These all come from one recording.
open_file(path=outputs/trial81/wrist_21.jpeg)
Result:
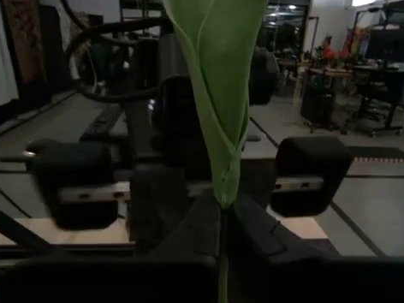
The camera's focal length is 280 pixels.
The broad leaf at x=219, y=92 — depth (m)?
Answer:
0.1 meters, roughly.
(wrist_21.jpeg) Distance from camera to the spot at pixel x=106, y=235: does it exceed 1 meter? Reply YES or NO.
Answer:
NO
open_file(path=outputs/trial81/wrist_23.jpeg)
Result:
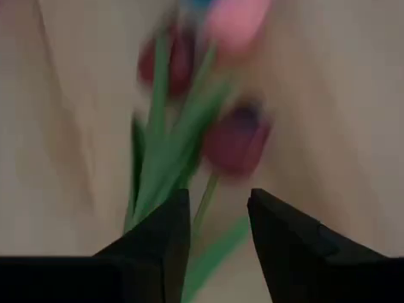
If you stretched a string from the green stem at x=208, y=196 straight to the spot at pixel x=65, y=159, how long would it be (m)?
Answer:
Somewhere around 0.1 meters.
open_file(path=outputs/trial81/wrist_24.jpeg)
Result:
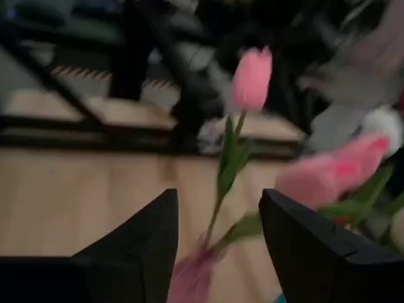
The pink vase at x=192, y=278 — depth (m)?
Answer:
Close to 0.4 meters.
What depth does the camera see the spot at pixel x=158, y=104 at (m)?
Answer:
The depth is 0.7 meters.
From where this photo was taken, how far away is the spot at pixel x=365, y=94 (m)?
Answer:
Approximately 3.9 meters.
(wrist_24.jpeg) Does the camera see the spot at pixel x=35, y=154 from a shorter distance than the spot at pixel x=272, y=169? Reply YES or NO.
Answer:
YES
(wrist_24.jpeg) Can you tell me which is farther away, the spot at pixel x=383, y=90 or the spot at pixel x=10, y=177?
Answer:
That's the spot at pixel x=383, y=90.
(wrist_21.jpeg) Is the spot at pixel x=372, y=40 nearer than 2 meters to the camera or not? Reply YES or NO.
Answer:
NO
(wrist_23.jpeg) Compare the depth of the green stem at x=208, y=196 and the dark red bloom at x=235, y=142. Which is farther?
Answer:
the green stem
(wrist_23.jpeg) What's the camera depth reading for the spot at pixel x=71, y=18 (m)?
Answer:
About 0.2 meters.
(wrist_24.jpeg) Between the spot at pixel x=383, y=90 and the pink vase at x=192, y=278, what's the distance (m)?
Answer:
It comes to 4.9 meters.
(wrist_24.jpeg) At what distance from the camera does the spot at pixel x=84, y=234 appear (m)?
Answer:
0.4 meters or so.
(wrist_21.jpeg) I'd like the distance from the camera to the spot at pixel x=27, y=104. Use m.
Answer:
3.8 meters.
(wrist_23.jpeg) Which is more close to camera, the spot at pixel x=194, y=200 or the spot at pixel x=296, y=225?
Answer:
The spot at pixel x=296, y=225 is closer to the camera.
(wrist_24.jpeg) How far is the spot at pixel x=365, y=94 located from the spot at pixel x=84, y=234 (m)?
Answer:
4.3 meters
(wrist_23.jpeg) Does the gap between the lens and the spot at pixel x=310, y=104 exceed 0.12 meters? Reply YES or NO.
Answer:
YES
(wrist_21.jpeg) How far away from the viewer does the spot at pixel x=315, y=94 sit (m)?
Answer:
It's about 4.4 meters away.
